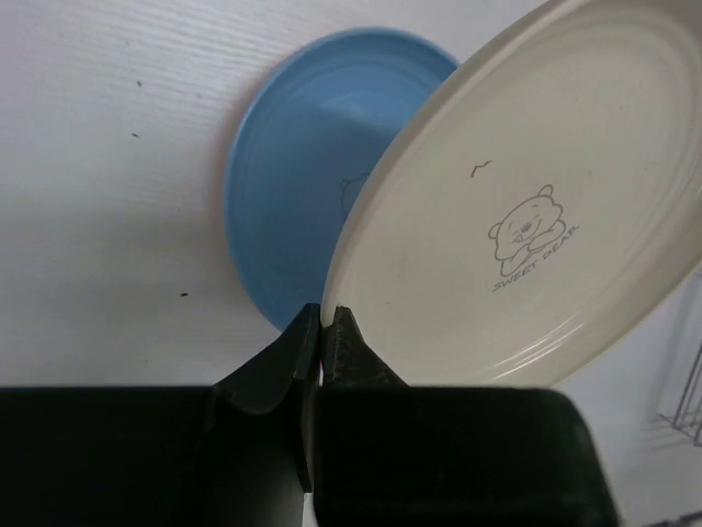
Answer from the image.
estimated depth of point (x=110, y=269) - 9.7 inches
the blue plate at (x=296, y=165) → the cream-white plate at (x=527, y=220) length - 5.8 inches
sensor-to-blue plate at (x=296, y=165) distance - 10.4 inches
